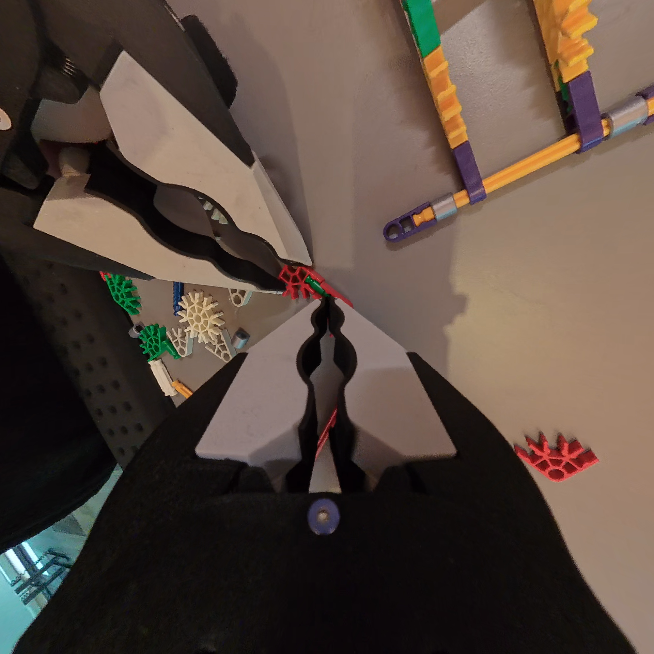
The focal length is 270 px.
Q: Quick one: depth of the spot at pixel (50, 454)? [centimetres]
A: 23.9 centimetres
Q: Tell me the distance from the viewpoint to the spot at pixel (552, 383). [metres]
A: 0.132 metres
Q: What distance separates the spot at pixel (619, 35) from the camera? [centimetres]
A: 9.3 centimetres
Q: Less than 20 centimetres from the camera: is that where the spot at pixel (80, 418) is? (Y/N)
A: N
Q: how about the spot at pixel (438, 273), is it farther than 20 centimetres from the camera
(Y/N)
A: N
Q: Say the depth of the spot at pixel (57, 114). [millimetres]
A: 86 millimetres
